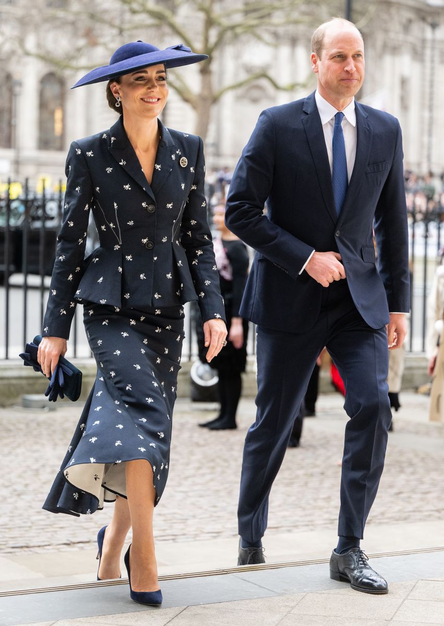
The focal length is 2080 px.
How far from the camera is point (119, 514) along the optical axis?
23.9 feet

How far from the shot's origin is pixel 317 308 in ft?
25.5

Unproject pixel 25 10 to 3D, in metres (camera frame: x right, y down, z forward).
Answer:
(-5.34, -8.21, 56.56)

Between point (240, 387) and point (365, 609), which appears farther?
point (240, 387)

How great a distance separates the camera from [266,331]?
802 cm

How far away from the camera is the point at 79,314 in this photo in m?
28.0

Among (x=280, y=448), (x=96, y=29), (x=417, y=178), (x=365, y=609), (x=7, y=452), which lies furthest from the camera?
(x=417, y=178)

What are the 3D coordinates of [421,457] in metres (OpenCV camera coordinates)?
(1.44, 1.05, 15.09)

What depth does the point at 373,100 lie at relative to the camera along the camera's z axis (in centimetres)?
3466

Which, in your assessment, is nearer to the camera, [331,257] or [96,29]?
[331,257]

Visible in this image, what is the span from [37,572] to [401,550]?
63.7 inches

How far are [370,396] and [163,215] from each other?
3.25 feet

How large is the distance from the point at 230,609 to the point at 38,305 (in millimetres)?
26527

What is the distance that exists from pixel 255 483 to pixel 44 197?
1059 centimetres

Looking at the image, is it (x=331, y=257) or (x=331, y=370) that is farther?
(x=331, y=370)

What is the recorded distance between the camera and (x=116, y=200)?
23.5ft

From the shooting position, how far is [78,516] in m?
6.80

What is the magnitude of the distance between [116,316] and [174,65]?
92cm

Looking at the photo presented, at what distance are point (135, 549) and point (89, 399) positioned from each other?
639 millimetres

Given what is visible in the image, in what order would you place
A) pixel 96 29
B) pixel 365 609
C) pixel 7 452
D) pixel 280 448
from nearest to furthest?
pixel 365 609, pixel 280 448, pixel 7 452, pixel 96 29

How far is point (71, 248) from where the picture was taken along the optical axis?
23.4ft

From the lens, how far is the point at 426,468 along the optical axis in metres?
14.3

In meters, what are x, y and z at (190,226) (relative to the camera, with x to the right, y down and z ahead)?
(-0.11, -0.31, 7.52)
